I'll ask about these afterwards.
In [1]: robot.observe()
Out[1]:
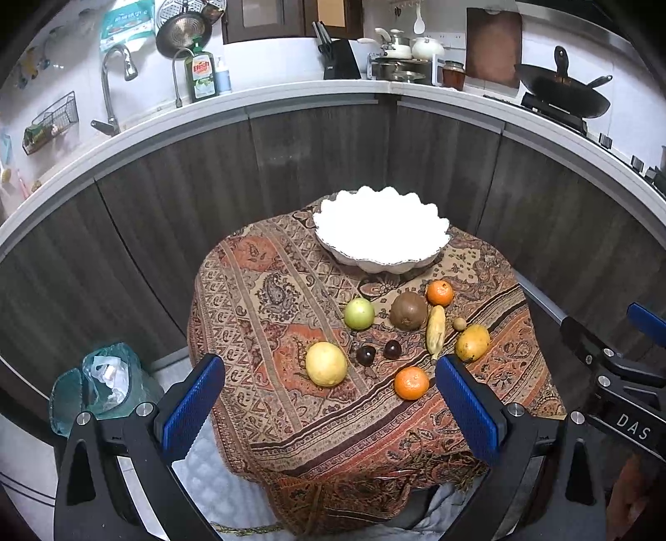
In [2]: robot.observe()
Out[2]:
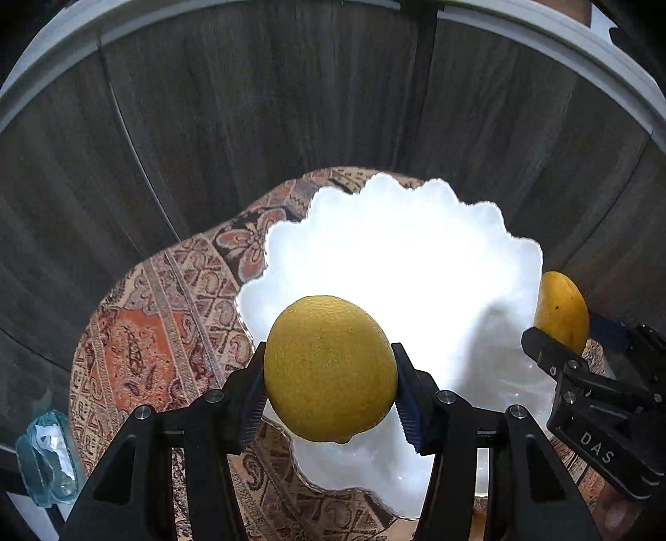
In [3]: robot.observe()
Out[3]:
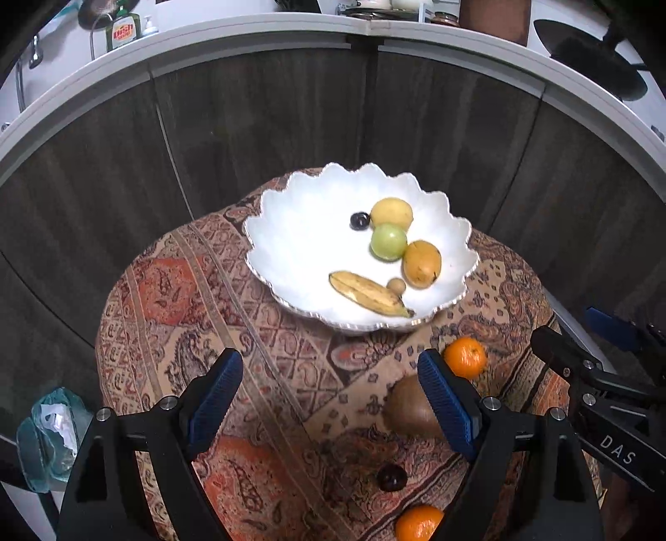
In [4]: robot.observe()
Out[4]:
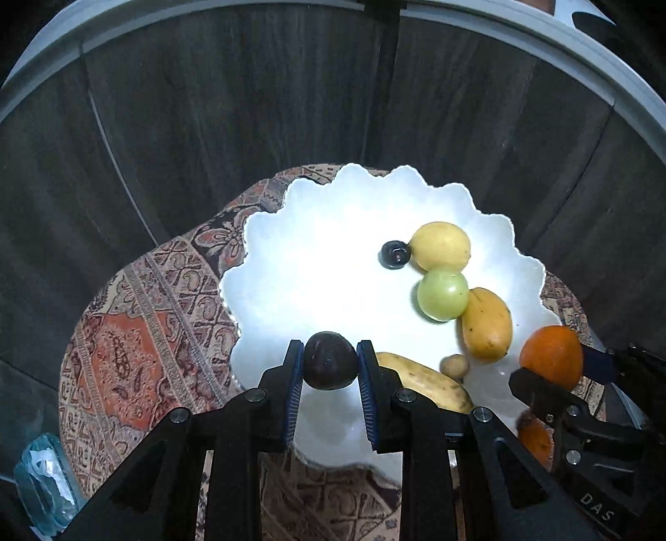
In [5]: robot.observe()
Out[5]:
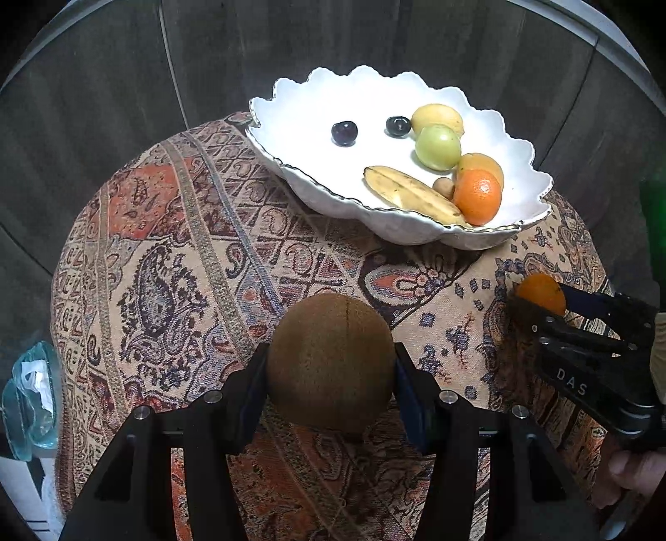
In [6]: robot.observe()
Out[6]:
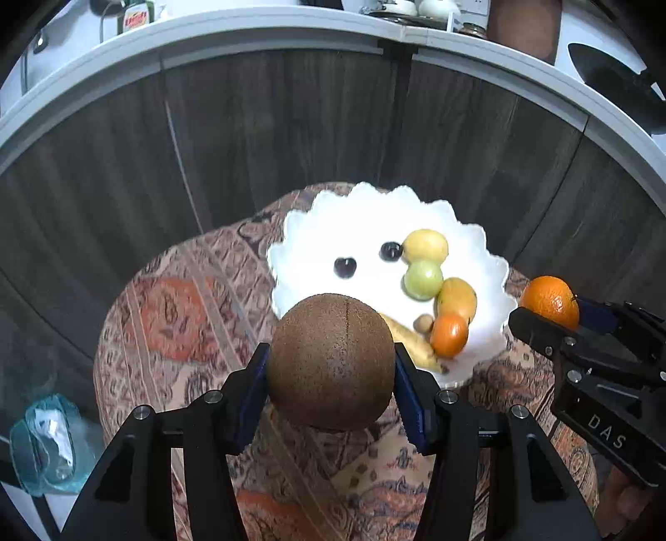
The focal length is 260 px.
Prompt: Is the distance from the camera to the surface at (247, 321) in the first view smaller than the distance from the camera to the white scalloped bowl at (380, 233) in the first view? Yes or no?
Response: Yes.

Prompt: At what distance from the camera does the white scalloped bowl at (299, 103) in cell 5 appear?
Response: The white scalloped bowl at (299, 103) in cell 5 sits about 22.2 centimetres away.

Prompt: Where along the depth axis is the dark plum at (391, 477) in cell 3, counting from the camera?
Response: Its depth is about 16.8 centimetres.

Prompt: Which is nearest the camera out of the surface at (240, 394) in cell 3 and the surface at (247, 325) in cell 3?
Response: The surface at (240, 394) in cell 3 is closest.

